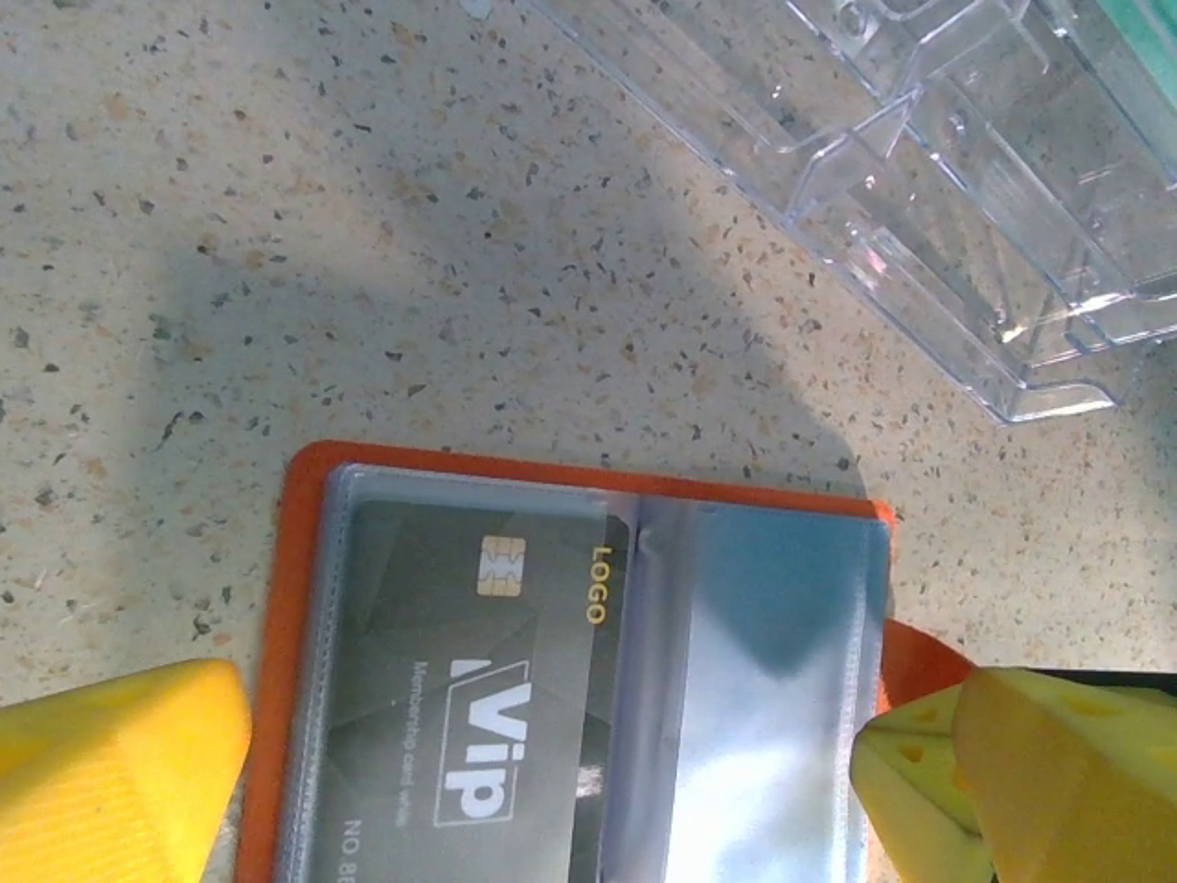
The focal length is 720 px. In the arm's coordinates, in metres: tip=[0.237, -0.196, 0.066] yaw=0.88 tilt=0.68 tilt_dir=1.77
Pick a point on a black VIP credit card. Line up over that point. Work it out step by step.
Black VIP credit card: pixel (464, 764)
Spot straight below the gripper: (489, 633)
Gap right in the picture: about -0.005 m
Gap up in the picture: about -0.024 m
Picture right, in the arm's axes = (cos(yaw), sin(yaw)) = (cos(0.88), sin(0.88)) = (0.637, 0.771)
Picture up, in the arm's axes = (-sin(yaw), cos(yaw)) = (-0.771, 0.637)
Move = gap right * picture right + gap up * picture up = -0.005 * (0.637, 0.771) + (-0.024) * (-0.771, 0.637) = (0.015, -0.019) m
Goal = tip + move = (0.237, -0.196) + (0.015, -0.019) = (0.252, -0.215) m
Length of the move = sqrt(0.015^2 + (-0.019)^2) = 0.024 m
Lined up before the move (within 0.02 m)? 0.024 >= 0.02, so no
